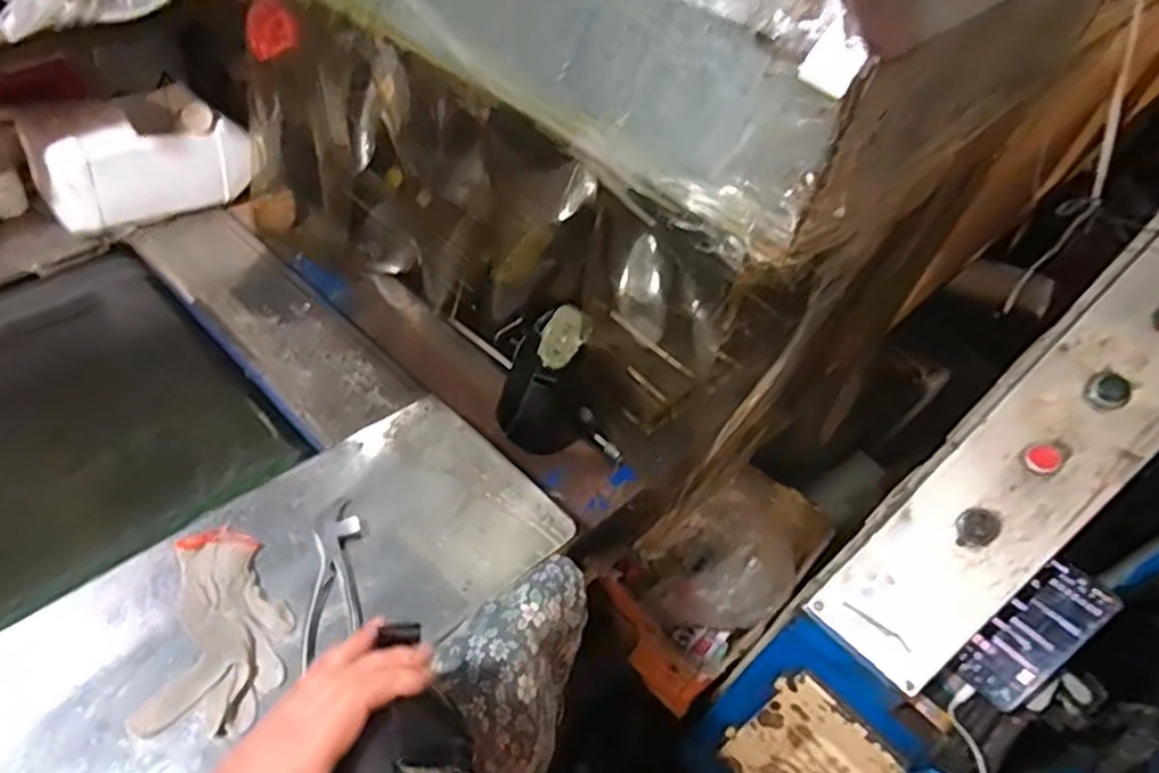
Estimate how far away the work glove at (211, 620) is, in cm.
59.4
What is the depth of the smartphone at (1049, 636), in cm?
74.5
